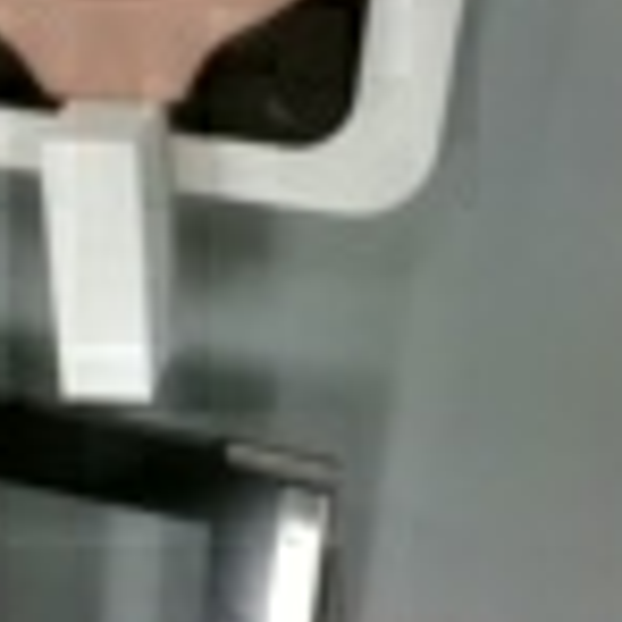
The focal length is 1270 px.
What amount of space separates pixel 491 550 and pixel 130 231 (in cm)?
16.7

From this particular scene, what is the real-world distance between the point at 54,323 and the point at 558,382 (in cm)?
13.8

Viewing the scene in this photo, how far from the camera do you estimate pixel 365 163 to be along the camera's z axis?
290 millimetres

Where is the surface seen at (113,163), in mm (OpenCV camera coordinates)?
(-38, -28, 249)

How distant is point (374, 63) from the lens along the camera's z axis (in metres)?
0.28

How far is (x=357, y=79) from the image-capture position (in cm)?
28.2

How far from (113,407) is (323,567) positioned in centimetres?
6.7

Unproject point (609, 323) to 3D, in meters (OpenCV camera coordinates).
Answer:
(0.079, 0.003, 0.335)

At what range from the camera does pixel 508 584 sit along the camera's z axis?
0.37 metres

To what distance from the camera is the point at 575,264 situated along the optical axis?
1.080 feet

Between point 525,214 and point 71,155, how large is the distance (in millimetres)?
126

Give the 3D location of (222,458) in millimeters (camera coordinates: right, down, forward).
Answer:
(-21, 36, 308)

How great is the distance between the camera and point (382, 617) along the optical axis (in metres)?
0.38

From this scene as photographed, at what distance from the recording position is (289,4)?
0.911 feet

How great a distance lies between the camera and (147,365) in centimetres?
26.7

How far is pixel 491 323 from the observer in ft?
1.11

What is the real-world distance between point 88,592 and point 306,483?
95 mm

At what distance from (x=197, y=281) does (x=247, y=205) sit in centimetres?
2.6
